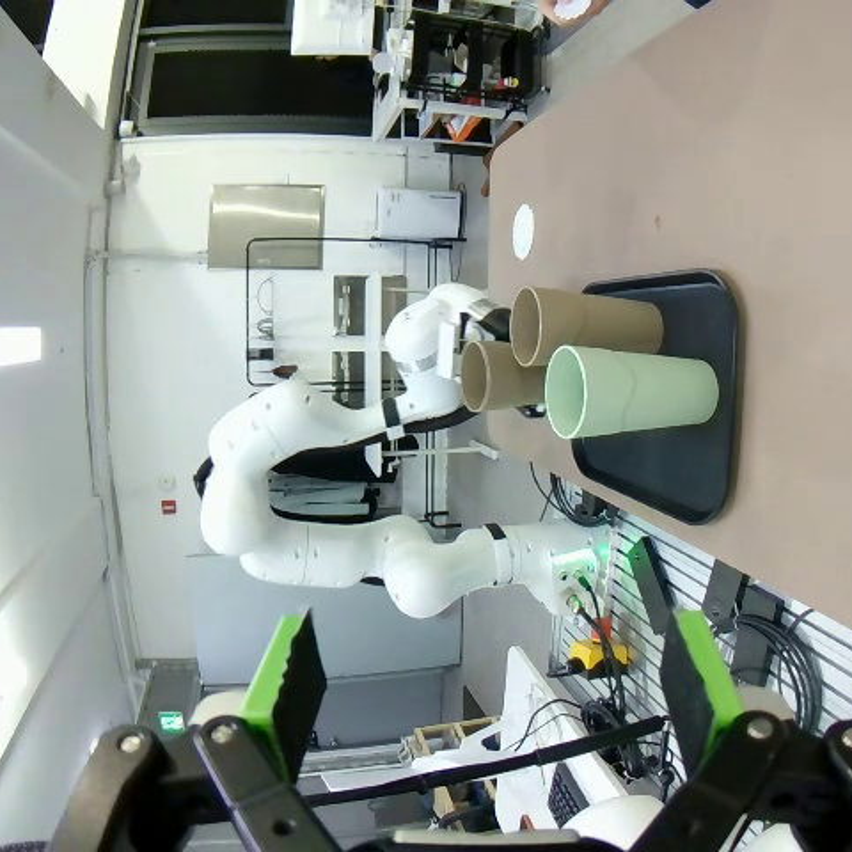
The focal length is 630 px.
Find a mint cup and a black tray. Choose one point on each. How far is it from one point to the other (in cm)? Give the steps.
Mint cup: at (604, 391), depth ≈ 55.1 cm
Black tray: at (675, 469), depth ≈ 68.0 cm
Difference across the image ≈ 13.7 cm
Depth difference = 68.0 - 55.1 = 12.9 cm
Distance = √(difference across the image² + depth difference²) = √(13.7² + 12.9²) = 18.8 cm
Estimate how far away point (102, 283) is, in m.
3.868
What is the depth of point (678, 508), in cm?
67.0
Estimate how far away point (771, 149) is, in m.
0.488
